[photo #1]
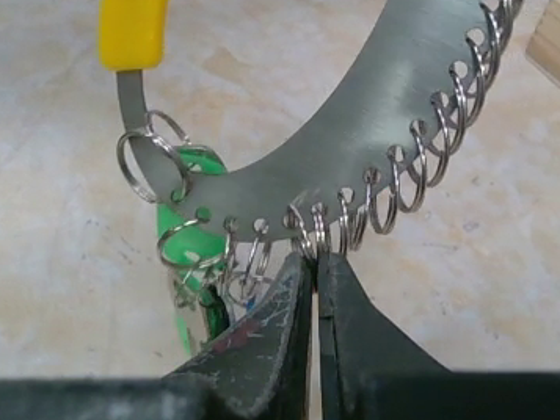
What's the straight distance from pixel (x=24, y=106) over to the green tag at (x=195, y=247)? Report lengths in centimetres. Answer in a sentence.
The direct distance between pixel (x=24, y=106) and the green tag at (x=195, y=247) works out to 23 cm.
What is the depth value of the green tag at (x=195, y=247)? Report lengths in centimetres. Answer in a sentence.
The camera sees the green tag at (x=195, y=247) at a depth of 18 cm.
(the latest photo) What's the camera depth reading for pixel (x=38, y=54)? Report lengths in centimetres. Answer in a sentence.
The estimated depth of pixel (x=38, y=54) from the camera is 39 cm.
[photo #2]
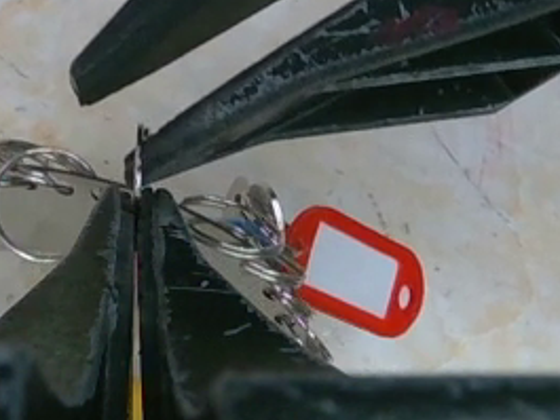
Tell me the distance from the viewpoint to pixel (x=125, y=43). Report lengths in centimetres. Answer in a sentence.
In camera coordinates, pixel (x=125, y=43) has a depth of 14 cm.
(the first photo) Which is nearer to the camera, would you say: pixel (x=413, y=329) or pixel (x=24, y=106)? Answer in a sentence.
Of the two, pixel (x=413, y=329) and pixel (x=24, y=106), the one nearest the camera is pixel (x=413, y=329).
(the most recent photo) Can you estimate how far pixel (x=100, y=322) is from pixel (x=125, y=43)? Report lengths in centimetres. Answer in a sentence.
Measured in 3D, the distance from pixel (x=125, y=43) to pixel (x=100, y=322) is 7 cm.
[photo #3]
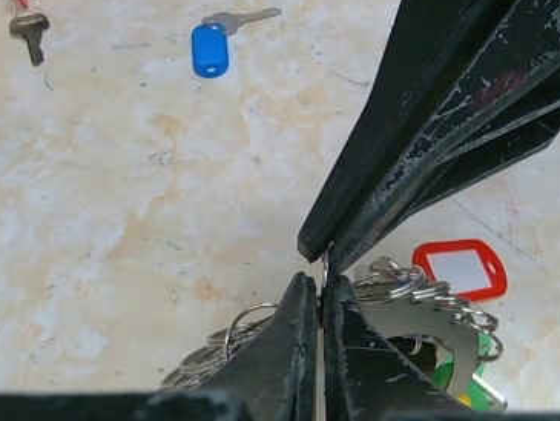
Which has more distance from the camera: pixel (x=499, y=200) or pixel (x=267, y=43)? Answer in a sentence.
Comparing pixel (x=267, y=43) with pixel (x=499, y=200), the object at greater depth is pixel (x=267, y=43).
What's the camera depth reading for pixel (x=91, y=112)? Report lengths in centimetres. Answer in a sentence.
Pixel (x=91, y=112) lies at roughly 35 cm from the camera.
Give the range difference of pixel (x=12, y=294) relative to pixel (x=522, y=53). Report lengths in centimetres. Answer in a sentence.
The camera's distance to pixel (x=12, y=294) is greater than its distance to pixel (x=522, y=53) by 17 cm.
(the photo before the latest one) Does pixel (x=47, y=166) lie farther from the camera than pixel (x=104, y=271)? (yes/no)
yes
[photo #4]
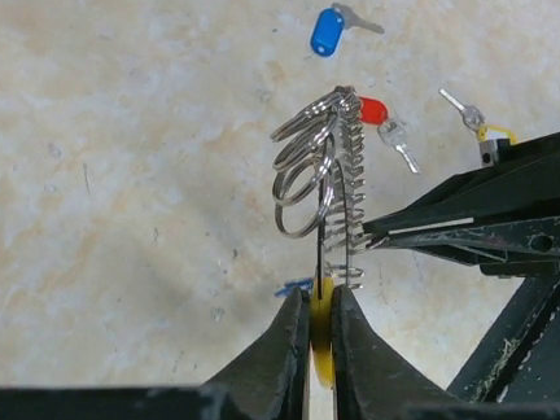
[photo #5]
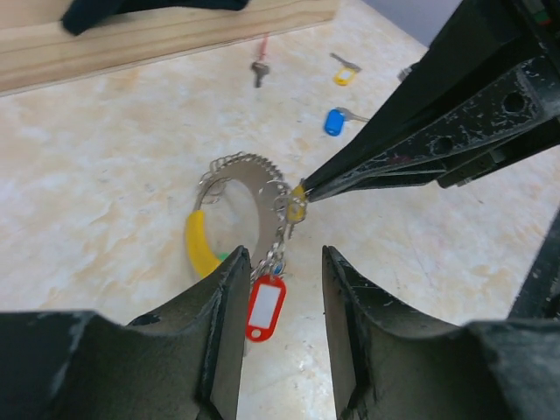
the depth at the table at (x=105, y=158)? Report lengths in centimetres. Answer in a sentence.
Relative to the camera, the table at (x=105, y=158) sits at a depth of 31 cm.
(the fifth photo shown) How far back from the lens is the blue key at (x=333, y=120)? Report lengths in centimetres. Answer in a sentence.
The distance between the lens and the blue key at (x=333, y=120) is 42 cm.
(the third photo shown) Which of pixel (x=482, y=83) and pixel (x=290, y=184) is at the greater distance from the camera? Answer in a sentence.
Depth comparison of pixel (x=482, y=83) and pixel (x=290, y=184): the farther is pixel (x=290, y=184).
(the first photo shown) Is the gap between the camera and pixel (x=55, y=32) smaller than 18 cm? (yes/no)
no
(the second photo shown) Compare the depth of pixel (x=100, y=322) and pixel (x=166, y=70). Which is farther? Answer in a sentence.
Comparing pixel (x=100, y=322) with pixel (x=166, y=70), the object at greater depth is pixel (x=166, y=70).
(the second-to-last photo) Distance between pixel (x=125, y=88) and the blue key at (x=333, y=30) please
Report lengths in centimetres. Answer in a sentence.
The blue key at (x=333, y=30) lies at a distance from pixel (x=125, y=88) of about 18 cm.
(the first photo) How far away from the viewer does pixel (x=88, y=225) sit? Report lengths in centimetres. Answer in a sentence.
The image puts pixel (x=88, y=225) at a depth of 31 cm.
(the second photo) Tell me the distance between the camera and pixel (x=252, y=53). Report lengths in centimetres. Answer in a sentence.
The distance from the camera to pixel (x=252, y=53) is 30 cm.
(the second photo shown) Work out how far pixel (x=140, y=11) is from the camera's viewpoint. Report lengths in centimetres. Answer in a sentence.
By my estimate, pixel (x=140, y=11) is 14 cm from the camera.
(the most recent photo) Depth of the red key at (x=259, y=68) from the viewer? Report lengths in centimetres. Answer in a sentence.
The camera is separated from the red key at (x=259, y=68) by 45 cm.
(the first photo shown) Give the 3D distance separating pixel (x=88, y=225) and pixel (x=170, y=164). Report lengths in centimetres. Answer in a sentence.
The direct distance between pixel (x=88, y=225) and pixel (x=170, y=164) works out to 15 cm.
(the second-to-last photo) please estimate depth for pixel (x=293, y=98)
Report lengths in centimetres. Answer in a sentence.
The depth of pixel (x=293, y=98) is 41 cm.
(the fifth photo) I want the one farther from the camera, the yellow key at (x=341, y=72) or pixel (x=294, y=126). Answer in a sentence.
Ranking the yellow key at (x=341, y=72) and pixel (x=294, y=126) by depth, the farther comes out as the yellow key at (x=341, y=72).
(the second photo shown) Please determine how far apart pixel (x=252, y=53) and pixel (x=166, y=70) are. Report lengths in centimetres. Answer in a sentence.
A straight line from pixel (x=252, y=53) to pixel (x=166, y=70) would be 3 cm long.
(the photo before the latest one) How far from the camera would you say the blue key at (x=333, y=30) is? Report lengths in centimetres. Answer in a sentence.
The blue key at (x=333, y=30) lies at roughly 43 cm from the camera.
